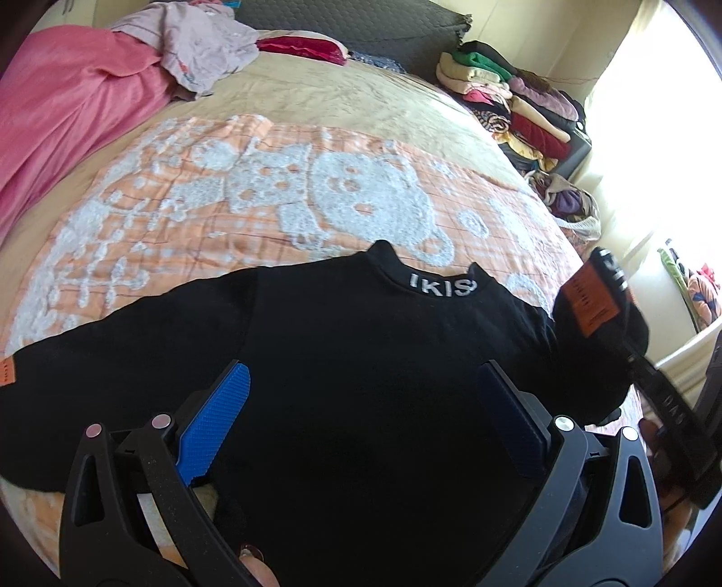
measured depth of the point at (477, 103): 47 inches
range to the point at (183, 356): 6 inches
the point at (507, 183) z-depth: 24 inches
